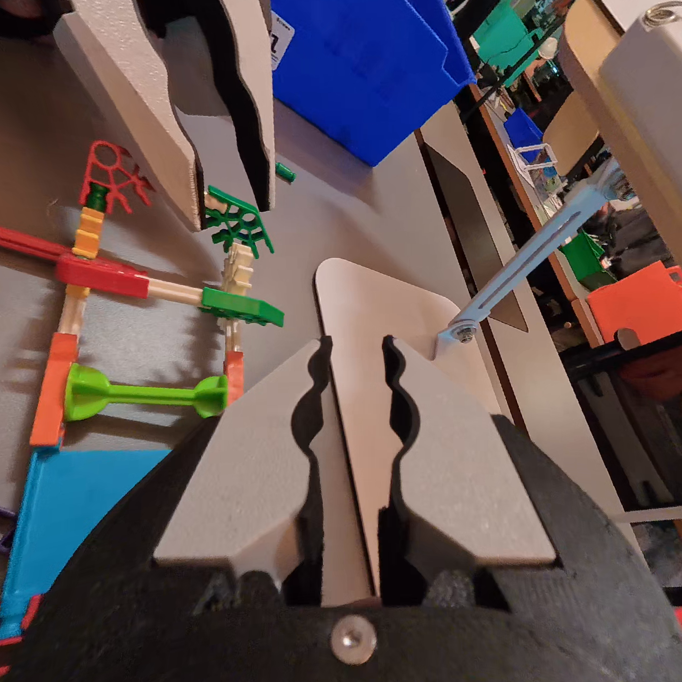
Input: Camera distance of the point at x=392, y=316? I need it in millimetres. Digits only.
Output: 269
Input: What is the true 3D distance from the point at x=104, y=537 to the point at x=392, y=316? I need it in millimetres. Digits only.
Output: 224
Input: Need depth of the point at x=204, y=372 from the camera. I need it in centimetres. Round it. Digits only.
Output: 17
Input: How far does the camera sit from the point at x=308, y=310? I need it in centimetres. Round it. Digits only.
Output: 22
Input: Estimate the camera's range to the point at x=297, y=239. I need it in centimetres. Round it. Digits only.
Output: 25
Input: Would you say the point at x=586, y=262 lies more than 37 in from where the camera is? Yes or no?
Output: yes
